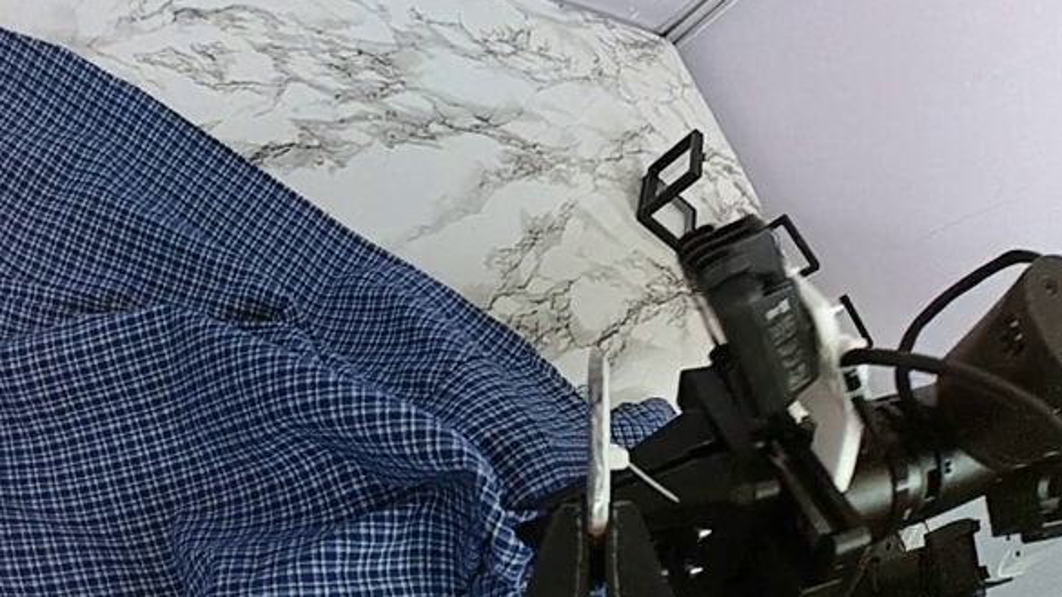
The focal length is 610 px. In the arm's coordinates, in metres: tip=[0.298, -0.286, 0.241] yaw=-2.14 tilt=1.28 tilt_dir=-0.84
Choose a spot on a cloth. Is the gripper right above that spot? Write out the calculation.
Cloth: pixel (264, 432)
Going straight down, the gripper lands at: (341, 574)
Gap right in the picture ≈ -0.029 m
Gap up in the picture ≈ 0.050 m
Picture right, in the arm's axes = (cos(yaw), sin(yaw)) = (cos(-2.14), sin(-2.14)) = (-0.539, -0.842)
Picture up, in the arm's axes = (-sin(yaw), cos(yaw)) = (0.842, -0.539)
Move = gap right * picture right + gap up * picture up = -0.029 * (-0.539, -0.842) + 0.050 * (0.842, -0.539) = (0.058, -0.003) m
Goal = tip + move = (0.298, -0.286) + (0.058, -0.003) = (0.356, -0.289) m
Length of the move = sqrt(0.058^2 + (-0.003)^2) = 0.058 m
Lined up (within 0.02 m)? 0.058 >= 0.02, so no
